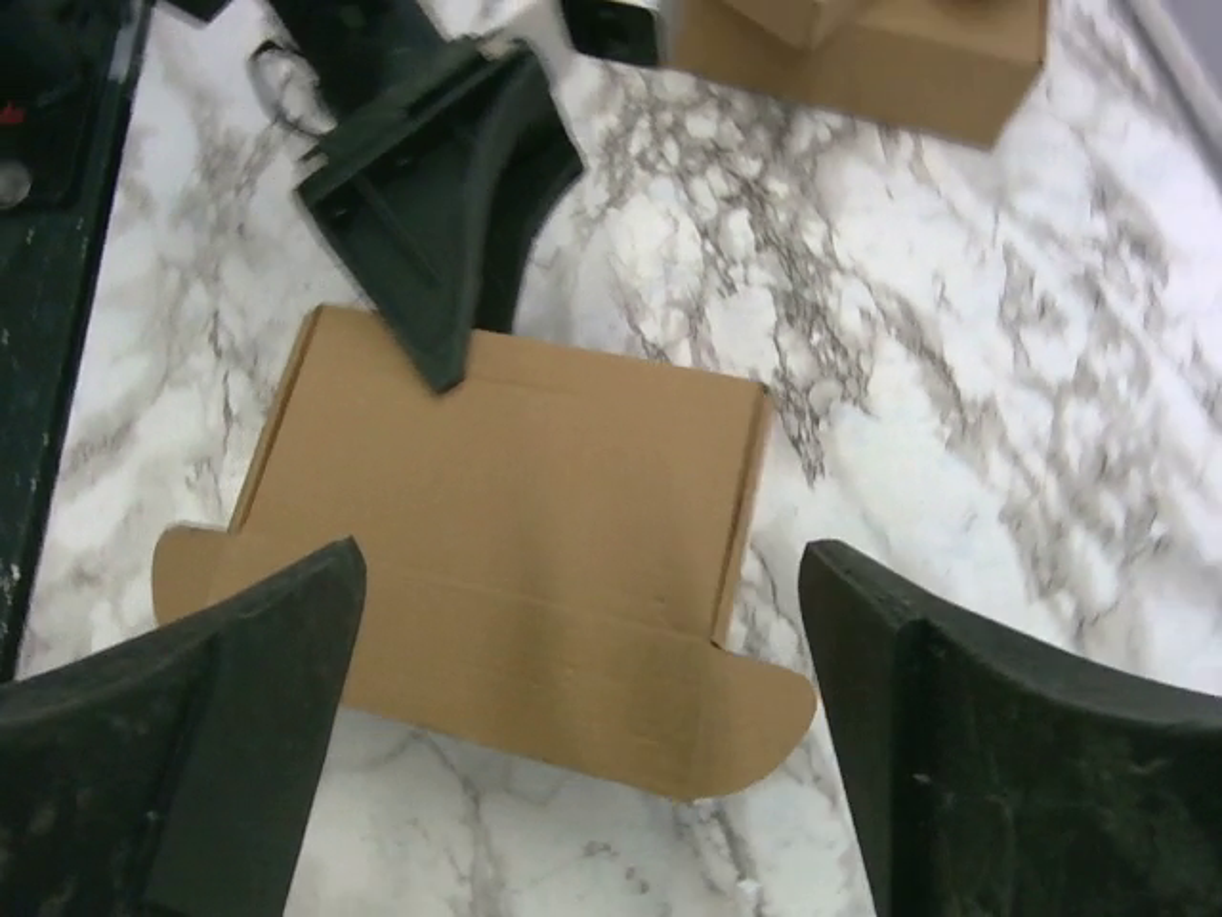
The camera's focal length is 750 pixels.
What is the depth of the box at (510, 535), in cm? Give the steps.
Actual size ~ 13.8 cm
Endpoints: (456, 736), (562, 349)
Apparent size = sqrt((562 - 456)**2 + (736 - 349)**2) = 401 px
Depth = focal length * actual size / apparent size = 750 * 13.8 / 401 = 25.8 cm
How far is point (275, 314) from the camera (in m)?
0.411
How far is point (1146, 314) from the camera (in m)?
0.452
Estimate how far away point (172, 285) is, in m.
0.414
